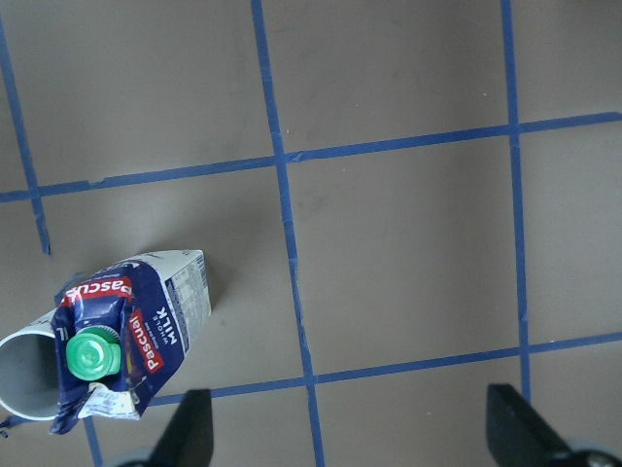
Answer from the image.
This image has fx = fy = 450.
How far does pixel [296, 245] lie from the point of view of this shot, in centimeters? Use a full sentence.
The estimated depth of pixel [296, 245] from the camera is 46.6 cm.
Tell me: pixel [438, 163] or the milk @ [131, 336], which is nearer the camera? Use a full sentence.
When pixel [438, 163] and the milk @ [131, 336] are compared by distance to the camera, the closer is the milk @ [131, 336].
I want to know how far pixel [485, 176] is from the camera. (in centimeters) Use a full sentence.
The camera sees pixel [485, 176] at a depth of 46.1 cm.
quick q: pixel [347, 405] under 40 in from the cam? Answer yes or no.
Yes
